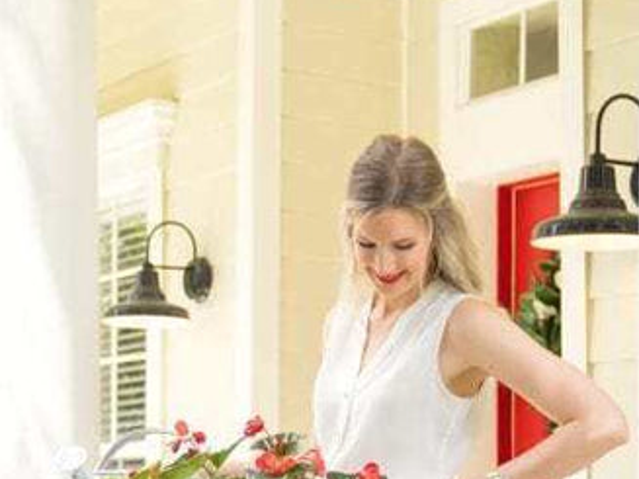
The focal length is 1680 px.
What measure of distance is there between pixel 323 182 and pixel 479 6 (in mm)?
813

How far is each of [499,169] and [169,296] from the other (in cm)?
147

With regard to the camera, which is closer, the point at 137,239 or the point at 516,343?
the point at 516,343

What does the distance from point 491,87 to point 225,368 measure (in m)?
1.38

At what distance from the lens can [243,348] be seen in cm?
600

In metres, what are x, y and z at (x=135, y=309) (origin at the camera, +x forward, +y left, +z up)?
(6.12, 0.67, -0.26)

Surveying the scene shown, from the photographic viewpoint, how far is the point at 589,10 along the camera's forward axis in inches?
185

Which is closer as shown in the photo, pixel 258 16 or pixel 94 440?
pixel 94 440

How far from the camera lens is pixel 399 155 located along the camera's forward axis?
8.94 feet

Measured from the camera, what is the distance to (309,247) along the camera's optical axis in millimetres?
6101

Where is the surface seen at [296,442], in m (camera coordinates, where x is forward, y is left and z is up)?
(2.18, 0.03, -0.26)

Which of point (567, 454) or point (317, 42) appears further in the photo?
point (317, 42)

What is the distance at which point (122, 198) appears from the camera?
7.10m

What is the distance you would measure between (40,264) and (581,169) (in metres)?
1.68

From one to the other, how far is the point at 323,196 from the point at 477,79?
2.24ft

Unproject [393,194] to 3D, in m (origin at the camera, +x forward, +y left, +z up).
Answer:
(2.69, -0.12, 0.07)

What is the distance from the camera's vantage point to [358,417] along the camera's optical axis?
8.83 feet

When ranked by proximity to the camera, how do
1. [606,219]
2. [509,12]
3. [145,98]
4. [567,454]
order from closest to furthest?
[567,454] → [606,219] → [509,12] → [145,98]

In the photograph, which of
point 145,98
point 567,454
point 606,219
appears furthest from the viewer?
point 145,98

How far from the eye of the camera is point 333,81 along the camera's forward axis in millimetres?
6106

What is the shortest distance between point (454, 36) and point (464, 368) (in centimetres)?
352

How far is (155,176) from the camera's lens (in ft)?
21.9

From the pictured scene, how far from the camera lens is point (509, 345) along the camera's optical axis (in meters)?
2.58
